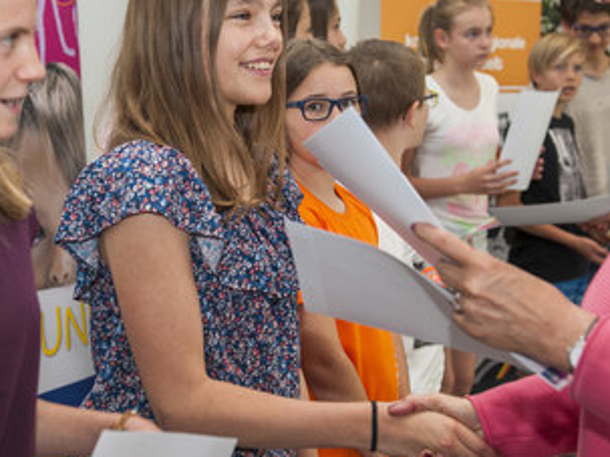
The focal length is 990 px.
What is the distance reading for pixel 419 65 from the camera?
9.20 ft

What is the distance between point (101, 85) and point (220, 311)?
3.20m

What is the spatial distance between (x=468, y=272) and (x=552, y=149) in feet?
11.0

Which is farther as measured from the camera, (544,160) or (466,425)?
(544,160)

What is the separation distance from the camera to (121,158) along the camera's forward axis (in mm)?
1399

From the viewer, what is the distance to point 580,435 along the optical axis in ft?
4.13

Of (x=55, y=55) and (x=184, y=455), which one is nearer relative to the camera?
(x=184, y=455)

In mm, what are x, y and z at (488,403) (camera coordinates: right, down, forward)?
(292, 279, 1611)

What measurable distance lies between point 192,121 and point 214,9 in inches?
7.3

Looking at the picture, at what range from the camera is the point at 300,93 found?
7.33 feet

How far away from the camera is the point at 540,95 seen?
3.80 meters

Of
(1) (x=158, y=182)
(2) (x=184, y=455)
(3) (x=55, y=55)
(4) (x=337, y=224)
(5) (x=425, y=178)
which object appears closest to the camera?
(2) (x=184, y=455)

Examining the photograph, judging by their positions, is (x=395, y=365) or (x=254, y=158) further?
(x=395, y=365)

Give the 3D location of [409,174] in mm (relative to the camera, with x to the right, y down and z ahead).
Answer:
(430, -226, 4077)

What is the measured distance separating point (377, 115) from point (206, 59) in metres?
1.24

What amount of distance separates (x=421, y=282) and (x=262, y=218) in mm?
358

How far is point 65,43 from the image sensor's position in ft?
9.54

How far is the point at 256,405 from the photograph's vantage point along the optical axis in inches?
56.7

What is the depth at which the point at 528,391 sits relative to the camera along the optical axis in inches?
62.0

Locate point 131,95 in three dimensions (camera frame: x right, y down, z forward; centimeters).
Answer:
(-28, -21, 156)

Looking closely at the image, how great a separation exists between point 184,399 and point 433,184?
2617mm

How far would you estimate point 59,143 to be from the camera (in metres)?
2.78

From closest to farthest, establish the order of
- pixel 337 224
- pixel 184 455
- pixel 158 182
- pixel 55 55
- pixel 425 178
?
pixel 184 455 < pixel 158 182 < pixel 337 224 < pixel 55 55 < pixel 425 178
